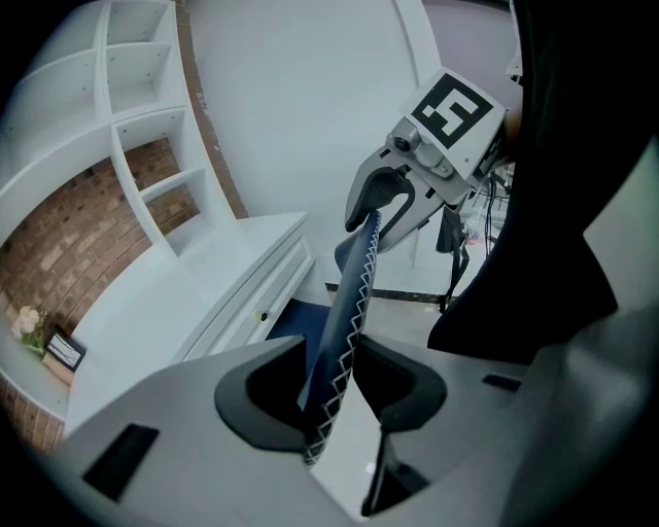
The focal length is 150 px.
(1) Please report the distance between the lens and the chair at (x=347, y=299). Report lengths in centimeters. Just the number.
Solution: 11.3
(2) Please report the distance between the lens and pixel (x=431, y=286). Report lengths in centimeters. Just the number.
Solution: 84.0
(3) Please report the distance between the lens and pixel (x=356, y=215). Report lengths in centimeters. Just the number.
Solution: 18.5
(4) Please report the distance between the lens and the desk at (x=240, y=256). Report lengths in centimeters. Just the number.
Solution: 33.1
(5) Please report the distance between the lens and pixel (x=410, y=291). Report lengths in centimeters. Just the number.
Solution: 92.5
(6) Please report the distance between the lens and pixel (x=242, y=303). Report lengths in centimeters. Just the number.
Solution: 27.8
